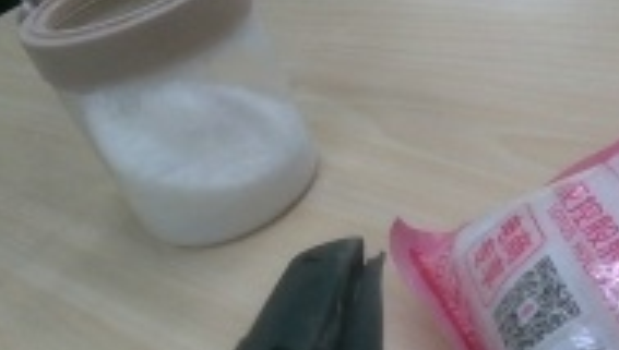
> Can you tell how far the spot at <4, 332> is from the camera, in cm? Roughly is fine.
30 cm.
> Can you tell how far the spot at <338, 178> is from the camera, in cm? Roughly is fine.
30 cm.
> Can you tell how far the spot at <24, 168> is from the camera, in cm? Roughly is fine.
41 cm.
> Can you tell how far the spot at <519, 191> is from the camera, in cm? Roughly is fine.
26 cm.
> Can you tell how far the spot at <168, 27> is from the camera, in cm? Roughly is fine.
25 cm.
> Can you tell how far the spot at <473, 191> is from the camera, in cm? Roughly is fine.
27 cm.
